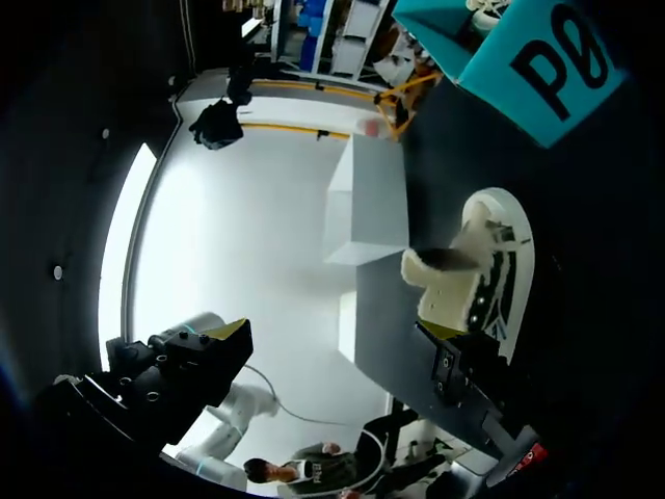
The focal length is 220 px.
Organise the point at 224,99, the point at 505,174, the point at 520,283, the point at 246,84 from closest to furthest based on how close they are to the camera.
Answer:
1. the point at 520,283
2. the point at 505,174
3. the point at 246,84
4. the point at 224,99

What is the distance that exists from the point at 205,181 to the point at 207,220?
0.392 meters

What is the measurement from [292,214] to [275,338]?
97.4 centimetres

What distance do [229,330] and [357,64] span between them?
2386mm

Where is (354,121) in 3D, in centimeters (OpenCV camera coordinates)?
(22.3, -134.7, 207.5)

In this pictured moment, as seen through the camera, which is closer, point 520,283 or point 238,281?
point 520,283

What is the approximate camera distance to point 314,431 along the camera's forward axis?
132.6cm

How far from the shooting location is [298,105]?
185.3cm

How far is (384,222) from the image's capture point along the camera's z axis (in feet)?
1.580

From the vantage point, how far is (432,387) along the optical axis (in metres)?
0.313

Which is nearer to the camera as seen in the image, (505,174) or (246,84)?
(505,174)

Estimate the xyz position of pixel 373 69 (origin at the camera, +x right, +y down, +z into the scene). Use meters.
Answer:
(0.454, -2.040, 1.884)

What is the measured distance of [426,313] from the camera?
0.241m

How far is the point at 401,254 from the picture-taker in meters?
0.516

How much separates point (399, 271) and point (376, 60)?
2.370 meters

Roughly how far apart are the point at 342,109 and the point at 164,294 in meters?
2.369

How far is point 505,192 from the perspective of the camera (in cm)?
20.2

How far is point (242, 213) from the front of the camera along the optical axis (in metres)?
1.662

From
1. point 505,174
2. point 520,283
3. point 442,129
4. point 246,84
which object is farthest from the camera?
point 246,84

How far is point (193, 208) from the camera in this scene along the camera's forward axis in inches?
62.26

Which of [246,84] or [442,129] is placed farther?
[246,84]

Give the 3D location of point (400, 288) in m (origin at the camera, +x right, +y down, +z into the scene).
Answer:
(0.159, 0.099, 0.503)

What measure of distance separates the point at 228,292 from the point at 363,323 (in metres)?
1.183
